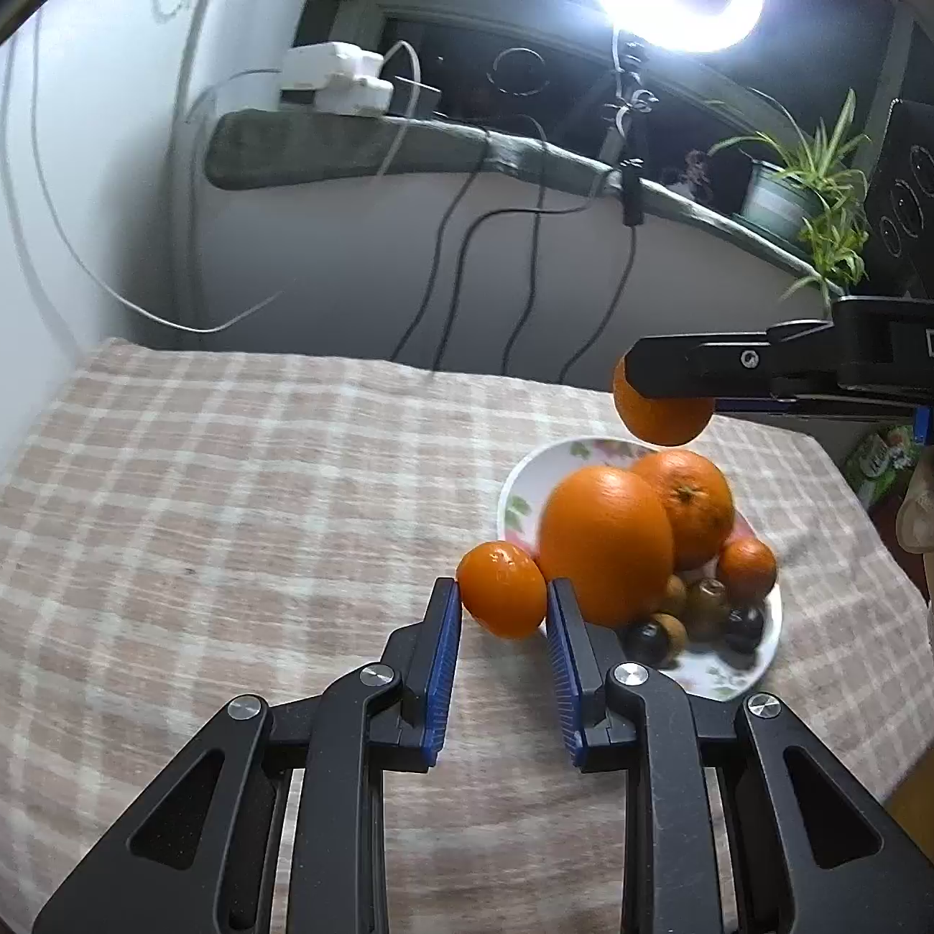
[request] What depth does the camera see the small smooth tangerine seen at x=502, y=590 at? Answer in a sentence.
[reply] The picture puts the small smooth tangerine seen at x=502, y=590 at a depth of 11.2 centimetres.
[request] farther from camera: the dark sill seen at x=369, y=148 or the potted plant seen at x=800, y=195? Answer in a sentence.
[reply] Comparing the dark sill seen at x=369, y=148 with the potted plant seen at x=800, y=195, the object at greater depth is the potted plant.
[request] Looking at the picture, what's the actual width of the small smooth tangerine seen at x=502, y=590? Answer in a sentence.
[reply] The span of the small smooth tangerine seen at x=502, y=590 from edge to edge is 2.2 centimetres.
[request] How far is the flowered bowl seen at x=520, y=489 from where the picture was taken? Answer in a sentence.
[reply] Relative to the camera, the flowered bowl seen at x=520, y=489 sits at a depth of 23.4 centimetres.
